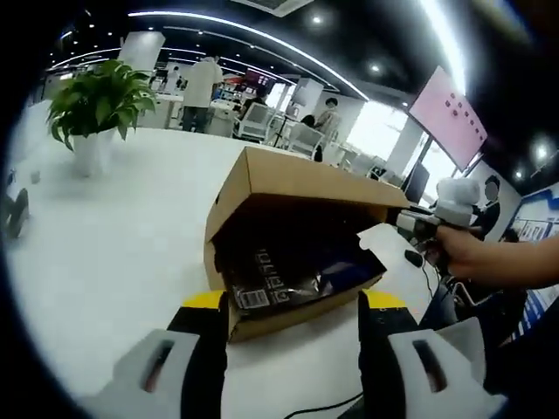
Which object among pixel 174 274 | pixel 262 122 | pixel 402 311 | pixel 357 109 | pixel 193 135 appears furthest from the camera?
pixel 357 109

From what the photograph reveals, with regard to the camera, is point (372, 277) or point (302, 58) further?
point (302, 58)

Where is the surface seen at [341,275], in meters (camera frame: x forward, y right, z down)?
(0.281, 0.084, 0.102)

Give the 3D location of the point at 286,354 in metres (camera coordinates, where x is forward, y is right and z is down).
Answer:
(0.197, -0.005, 0.194)

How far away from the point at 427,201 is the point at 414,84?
258.0 cm

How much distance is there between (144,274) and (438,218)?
1.463 feet

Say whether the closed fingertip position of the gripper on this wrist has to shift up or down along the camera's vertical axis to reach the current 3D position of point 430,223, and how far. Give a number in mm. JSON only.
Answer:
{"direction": "up", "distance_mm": 36}

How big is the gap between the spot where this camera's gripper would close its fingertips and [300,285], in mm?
125

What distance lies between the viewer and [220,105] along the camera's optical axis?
274.1cm

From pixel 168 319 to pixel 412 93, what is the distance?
475.9cm

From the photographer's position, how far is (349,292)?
10.56 inches

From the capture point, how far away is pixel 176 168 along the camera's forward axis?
47.6cm

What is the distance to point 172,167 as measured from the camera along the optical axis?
1.545 ft

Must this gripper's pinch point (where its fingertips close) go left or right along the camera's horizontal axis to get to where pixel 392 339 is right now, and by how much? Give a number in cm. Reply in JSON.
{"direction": "right", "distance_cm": 4.5}

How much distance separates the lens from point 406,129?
3.590 m

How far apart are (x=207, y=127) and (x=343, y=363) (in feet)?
10.455

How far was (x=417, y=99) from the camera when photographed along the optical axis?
0.555 m

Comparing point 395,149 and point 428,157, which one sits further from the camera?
point 395,149

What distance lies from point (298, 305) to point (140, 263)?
9.69 inches

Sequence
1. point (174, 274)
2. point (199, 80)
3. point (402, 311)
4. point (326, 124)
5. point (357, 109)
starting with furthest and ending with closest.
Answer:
point (357, 109) → point (326, 124) → point (199, 80) → point (174, 274) → point (402, 311)

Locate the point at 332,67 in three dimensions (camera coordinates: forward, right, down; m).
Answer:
(3.432, 1.064, -3.607)

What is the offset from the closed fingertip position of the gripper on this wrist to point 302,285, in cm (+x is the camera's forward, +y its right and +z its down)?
(11.6, 2.1, 4.9)

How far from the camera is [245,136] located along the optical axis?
244.4 centimetres

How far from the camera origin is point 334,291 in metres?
0.246

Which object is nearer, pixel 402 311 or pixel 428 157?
pixel 402 311

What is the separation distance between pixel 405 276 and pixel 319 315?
37.5 cm

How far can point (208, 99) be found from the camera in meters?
2.000
